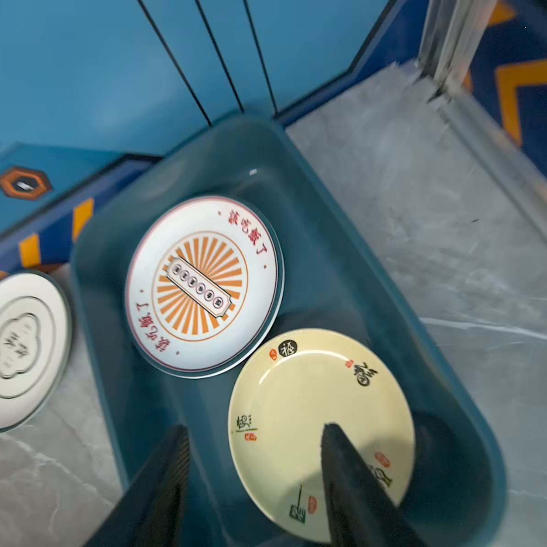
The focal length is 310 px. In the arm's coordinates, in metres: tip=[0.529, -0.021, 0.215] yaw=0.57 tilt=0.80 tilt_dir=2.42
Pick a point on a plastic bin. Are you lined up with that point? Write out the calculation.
Plastic bin: pixel (338, 284)
Where the gripper would land, going straight down: (317, 394)
Gap right in the picture ~ 0.025 m
Gap up in the picture ~ 0.093 m
Picture right, in the arm's axes = (cos(yaw), sin(yaw)) = (cos(0.57), sin(0.57)) = (0.842, 0.540)
Picture up, in the arm's axes = (-sin(yaw), cos(yaw)) = (-0.540, 0.842)
Move = gap right * picture right + gap up * picture up = 0.025 * (0.842, 0.540) + 0.093 * (-0.540, 0.842) = (-0.029, 0.092) m
Goal = tip + move = (0.529, -0.021) + (-0.029, 0.092) = (0.500, 0.071) m
Distance to move = sqrt((-0.029)**2 + 0.092**2) = 0.096 m
Lined up (within 0.02 m)? 0.096 >= 0.02, so no
